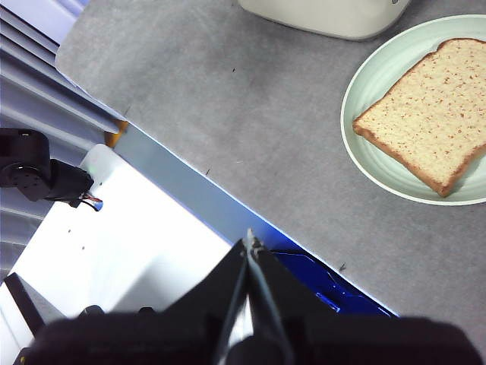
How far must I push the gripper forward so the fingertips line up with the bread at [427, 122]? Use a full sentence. The approach depth from the fingertips to the bread at [427, 122] is about 21.5 cm.
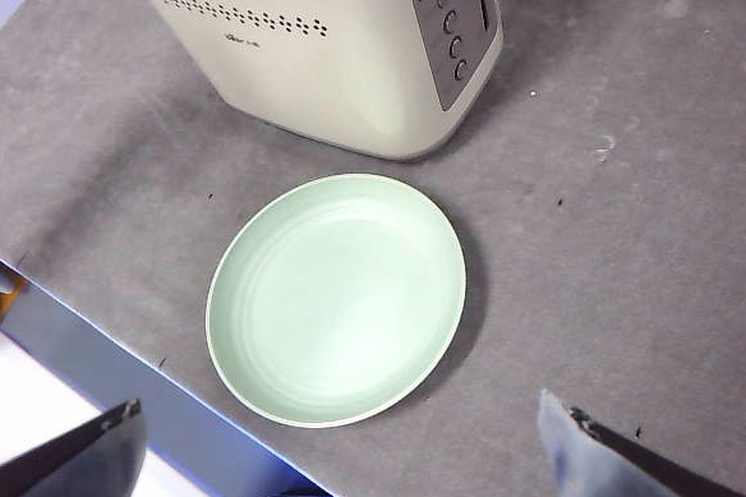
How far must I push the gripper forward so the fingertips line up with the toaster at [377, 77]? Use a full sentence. The approach depth from the fingertips to the toaster at [377, 77] is about 27.8 cm.
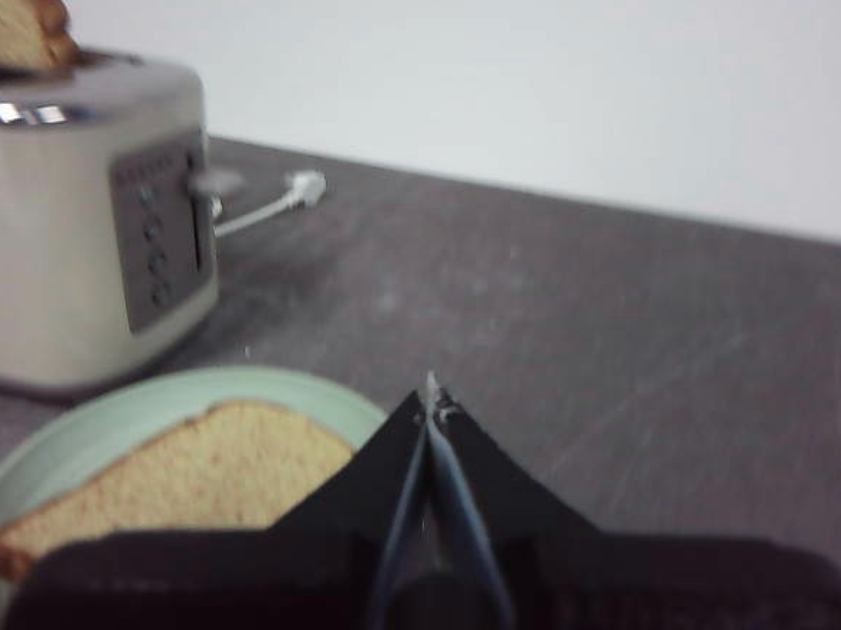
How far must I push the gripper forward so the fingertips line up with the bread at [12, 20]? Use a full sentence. The approach depth from the fingertips to the bread at [12, 20] is about 26.8 cm.
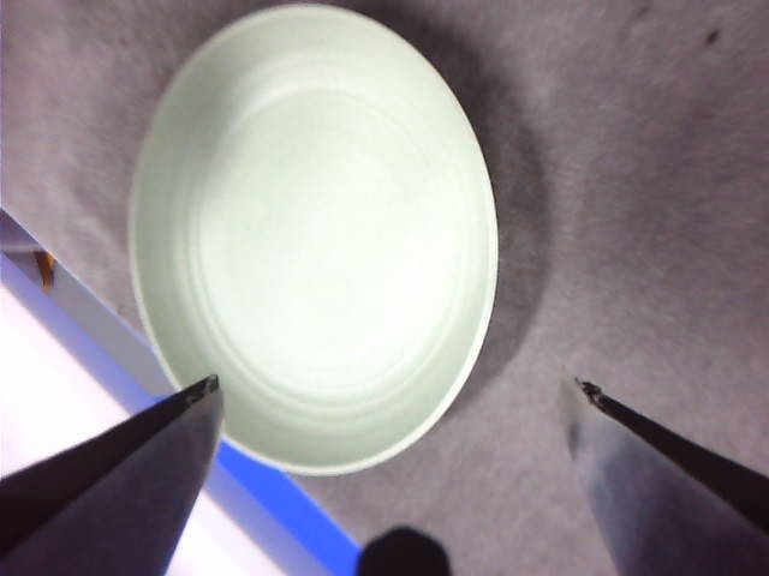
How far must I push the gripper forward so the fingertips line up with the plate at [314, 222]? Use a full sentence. The approach depth from the fingertips to the plate at [314, 222] is about 13.0 cm.
